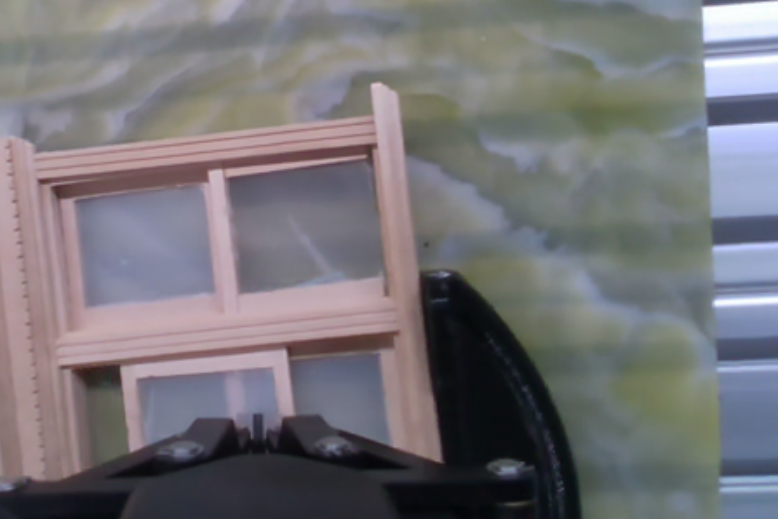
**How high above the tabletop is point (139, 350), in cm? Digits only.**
1.6

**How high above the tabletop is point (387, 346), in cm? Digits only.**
1.6

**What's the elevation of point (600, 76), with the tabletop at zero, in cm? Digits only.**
0.0

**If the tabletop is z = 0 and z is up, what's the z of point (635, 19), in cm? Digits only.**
0.0

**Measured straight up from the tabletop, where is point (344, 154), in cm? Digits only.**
1.8

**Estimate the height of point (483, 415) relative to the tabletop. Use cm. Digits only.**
2.2

